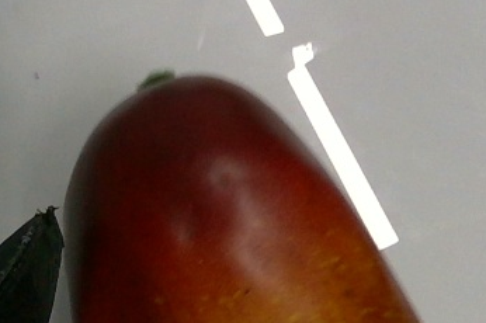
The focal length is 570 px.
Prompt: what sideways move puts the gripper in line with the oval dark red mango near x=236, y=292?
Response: left 0.9 cm

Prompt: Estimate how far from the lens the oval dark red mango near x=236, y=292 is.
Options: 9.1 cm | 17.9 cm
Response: 9.1 cm

